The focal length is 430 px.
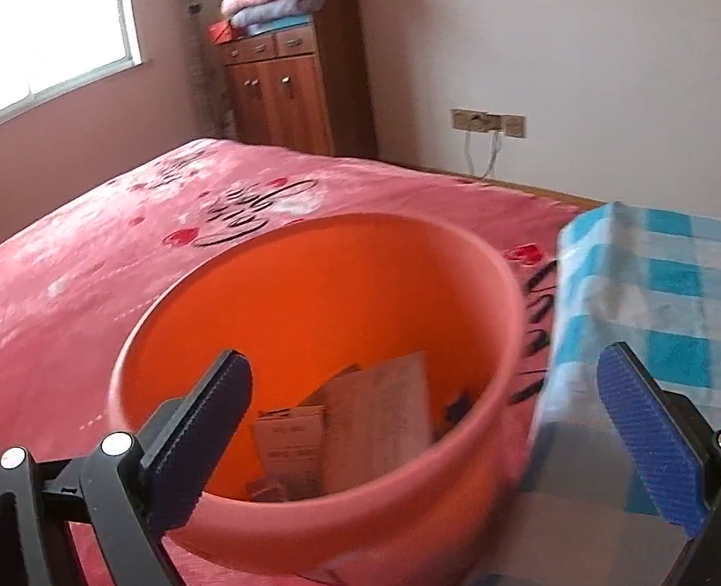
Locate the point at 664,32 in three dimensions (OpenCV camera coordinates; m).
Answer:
(0.953, -0.808, 0.932)

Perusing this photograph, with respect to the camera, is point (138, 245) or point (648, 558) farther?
point (138, 245)

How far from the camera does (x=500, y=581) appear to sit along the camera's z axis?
0.19 m

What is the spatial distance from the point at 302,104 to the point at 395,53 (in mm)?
506

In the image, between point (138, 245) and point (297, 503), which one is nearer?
point (297, 503)

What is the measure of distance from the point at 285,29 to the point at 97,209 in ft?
3.89

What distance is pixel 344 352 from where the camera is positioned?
335mm

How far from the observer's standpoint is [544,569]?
7.25 inches

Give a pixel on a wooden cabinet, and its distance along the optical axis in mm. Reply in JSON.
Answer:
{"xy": [295, 87], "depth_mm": 1873}

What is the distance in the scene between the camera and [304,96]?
187.1 cm

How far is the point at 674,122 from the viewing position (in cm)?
108.1

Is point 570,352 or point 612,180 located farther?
point 612,180

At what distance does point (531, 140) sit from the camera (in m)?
1.53

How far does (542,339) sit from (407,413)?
28.5 cm

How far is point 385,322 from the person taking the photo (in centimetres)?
31.3

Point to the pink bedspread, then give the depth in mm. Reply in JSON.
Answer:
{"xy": [76, 277], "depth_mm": 813}

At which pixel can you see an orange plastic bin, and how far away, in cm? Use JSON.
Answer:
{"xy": [402, 517], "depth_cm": 12.1}

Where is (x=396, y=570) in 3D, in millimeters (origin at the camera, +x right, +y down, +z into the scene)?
(12, 144, 189)

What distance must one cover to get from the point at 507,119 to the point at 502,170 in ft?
0.76

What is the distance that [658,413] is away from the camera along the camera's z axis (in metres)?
0.07
